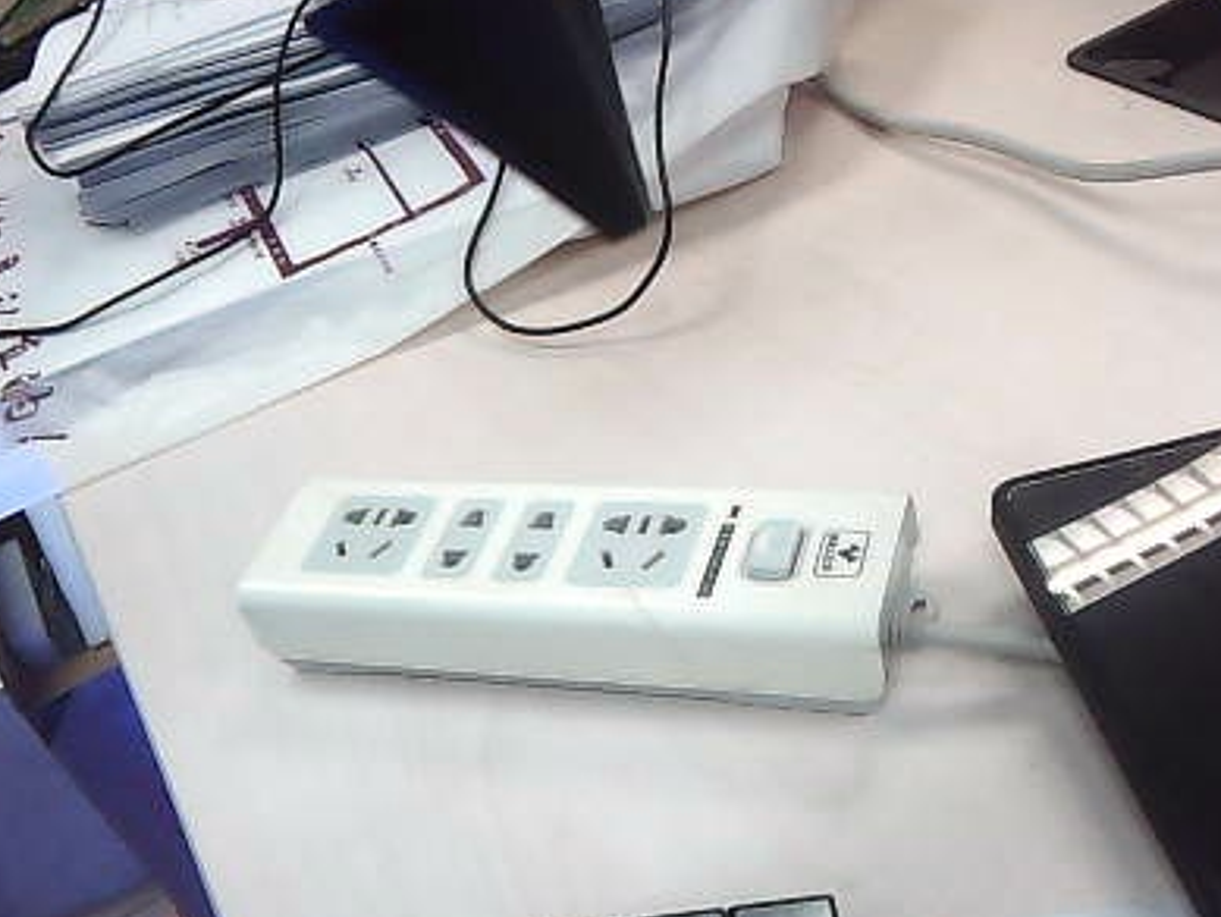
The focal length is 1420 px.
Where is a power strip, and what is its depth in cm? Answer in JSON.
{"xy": [761, 595], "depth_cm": 37.6}
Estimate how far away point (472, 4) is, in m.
0.300
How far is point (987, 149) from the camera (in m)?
0.581
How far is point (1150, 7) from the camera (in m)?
0.639
